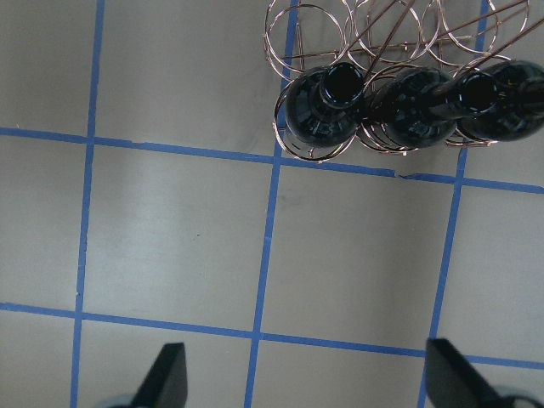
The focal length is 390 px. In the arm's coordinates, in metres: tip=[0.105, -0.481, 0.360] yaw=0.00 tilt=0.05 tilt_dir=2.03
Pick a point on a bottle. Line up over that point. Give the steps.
Bottle: at (516, 116)
Spot straight below the gripper: (289, 234)
Gap right in the image ≈ 0.187 m
Gap up in the image ≈ 0.119 m
Image right, in the arm's axes = (cos(yaw), sin(yaw)) = (cos(0.00), sin(0.00)) = (1.000, 0.000)
Image up, in the arm's axes = (-sin(yaw), cos(yaw)) = (0.000, 1.000)
Move = gap right · image right + gap up · image up = 0.187 · (1.000, 0.000) + 0.119 · (0.000, 1.000) = (0.187, 0.119) m
New position = tip + move = (0.105, -0.481) + (0.187, 0.119) = (0.292, -0.362) m
Length of the move = √(0.187² + 0.119²) = 0.222 m
Lined up before moving (within 0.02 m)? 0.222 ≥ 0.02, so no
